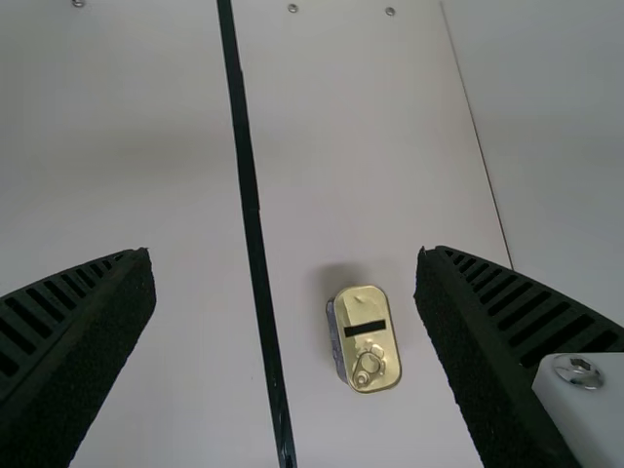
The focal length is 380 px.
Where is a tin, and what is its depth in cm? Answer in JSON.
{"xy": [369, 341], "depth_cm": 37.1}
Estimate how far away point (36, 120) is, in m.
0.40
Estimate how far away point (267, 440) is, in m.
0.37
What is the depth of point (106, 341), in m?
0.09
